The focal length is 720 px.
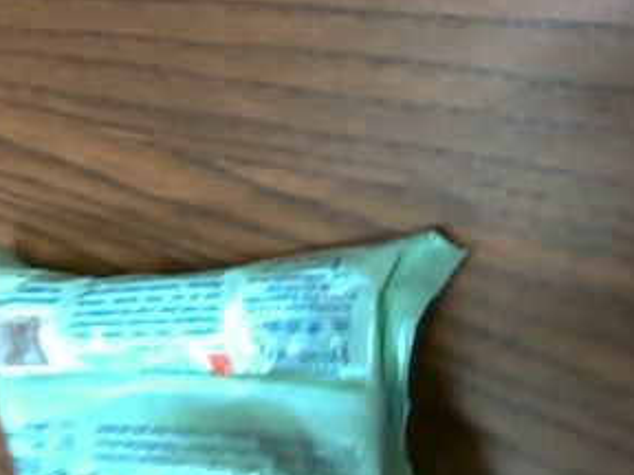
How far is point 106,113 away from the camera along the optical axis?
180 millimetres

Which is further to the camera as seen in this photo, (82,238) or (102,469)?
(82,238)

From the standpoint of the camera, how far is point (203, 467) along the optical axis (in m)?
0.152

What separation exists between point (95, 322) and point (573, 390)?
0.105 meters

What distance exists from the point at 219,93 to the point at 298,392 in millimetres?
71

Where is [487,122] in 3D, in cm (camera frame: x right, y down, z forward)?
(3.4, -2.3, 14.5)

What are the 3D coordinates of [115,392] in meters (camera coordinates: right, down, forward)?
(-0.047, 0.036, 0.162)

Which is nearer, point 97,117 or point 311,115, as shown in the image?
point 311,115

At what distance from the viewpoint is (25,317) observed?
6.72 inches

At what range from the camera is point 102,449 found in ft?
0.539

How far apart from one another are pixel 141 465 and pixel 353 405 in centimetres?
5.5

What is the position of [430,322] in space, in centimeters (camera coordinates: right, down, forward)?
(2.4, 1.9, 15.6)

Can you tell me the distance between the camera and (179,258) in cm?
17.9

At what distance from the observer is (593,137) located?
137mm

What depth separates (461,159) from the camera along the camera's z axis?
14.8 centimetres

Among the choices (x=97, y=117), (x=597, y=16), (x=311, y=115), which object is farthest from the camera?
(x=97, y=117)

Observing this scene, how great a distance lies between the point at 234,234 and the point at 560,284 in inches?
2.92

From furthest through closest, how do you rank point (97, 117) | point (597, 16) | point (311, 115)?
point (97, 117) → point (311, 115) → point (597, 16)

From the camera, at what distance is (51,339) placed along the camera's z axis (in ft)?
0.547

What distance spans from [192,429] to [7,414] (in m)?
0.057

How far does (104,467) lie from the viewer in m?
0.165

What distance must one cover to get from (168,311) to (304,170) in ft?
0.143

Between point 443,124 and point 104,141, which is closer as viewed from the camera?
point 443,124
